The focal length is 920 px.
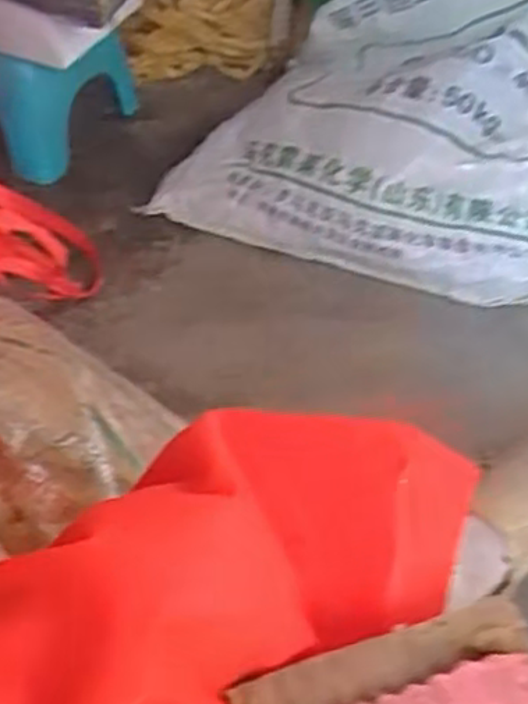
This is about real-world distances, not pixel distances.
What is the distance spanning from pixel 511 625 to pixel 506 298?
0.711 meters

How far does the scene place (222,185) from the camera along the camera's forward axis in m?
1.107

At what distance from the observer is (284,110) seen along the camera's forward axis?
45.56 inches

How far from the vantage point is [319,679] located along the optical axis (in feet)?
1.296

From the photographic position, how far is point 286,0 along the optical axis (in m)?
1.367

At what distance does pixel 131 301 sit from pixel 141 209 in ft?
0.550

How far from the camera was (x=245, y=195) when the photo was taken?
109.4 cm

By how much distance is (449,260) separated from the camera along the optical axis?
106.3cm

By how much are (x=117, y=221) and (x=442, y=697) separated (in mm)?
838

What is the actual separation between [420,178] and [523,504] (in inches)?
17.65

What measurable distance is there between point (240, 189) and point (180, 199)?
8.3cm

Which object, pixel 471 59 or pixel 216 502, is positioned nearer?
pixel 216 502

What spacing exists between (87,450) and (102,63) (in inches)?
29.25

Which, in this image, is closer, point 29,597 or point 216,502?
point 29,597

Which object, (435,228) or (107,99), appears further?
(107,99)

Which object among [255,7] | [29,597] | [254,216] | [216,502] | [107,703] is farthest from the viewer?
[255,7]

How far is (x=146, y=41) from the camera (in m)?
1.369

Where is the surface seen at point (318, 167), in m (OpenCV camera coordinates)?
(0.063, -0.214, 1.077)

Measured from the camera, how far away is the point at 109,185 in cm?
116.4

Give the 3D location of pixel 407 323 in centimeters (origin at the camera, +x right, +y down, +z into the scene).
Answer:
(16.6, -3.3, 106.7)

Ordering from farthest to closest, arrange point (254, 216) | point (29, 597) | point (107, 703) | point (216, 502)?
point (254, 216), point (216, 502), point (29, 597), point (107, 703)

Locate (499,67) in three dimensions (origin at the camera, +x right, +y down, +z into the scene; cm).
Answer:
(26.2, -31.7, 104.2)

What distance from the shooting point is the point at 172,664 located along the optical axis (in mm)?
351
